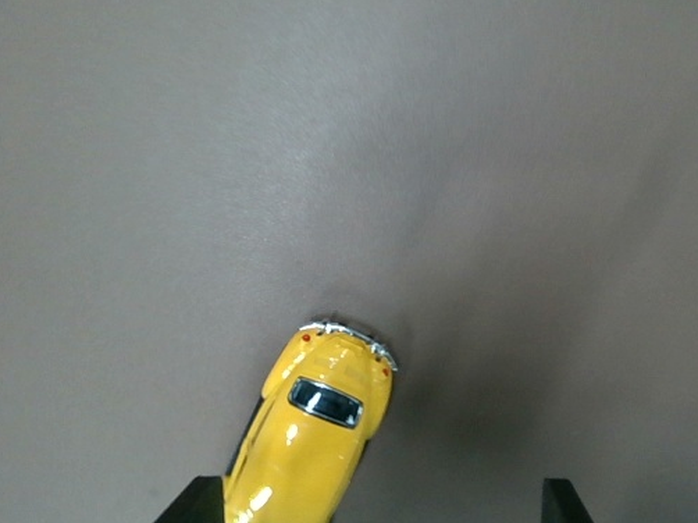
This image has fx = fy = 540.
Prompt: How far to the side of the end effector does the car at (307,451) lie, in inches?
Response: left: 1.1

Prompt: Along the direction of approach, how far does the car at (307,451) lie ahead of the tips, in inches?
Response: 0.8

